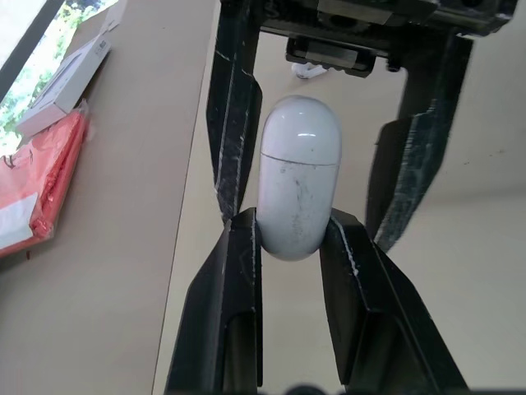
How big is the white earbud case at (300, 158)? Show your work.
True size ≈ 4.2 cm
Opposite edges: (292, 260), (305, 97)
Size in pixels = √((305 - 292)² + (260 - 97)²) = 164 px
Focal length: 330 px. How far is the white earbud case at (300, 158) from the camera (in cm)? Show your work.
Distance from the camera = focal length × true size / size in pixels = 330 × 4.2 / 164 = 8.5 cm
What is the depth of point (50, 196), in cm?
31.9
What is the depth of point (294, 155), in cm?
7.6
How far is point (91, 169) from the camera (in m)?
0.353
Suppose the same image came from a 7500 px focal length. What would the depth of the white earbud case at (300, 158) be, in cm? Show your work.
Distance from the camera = focal length × true size / size in pixels = 7500 × 4.2 / 164 = 192.1 cm
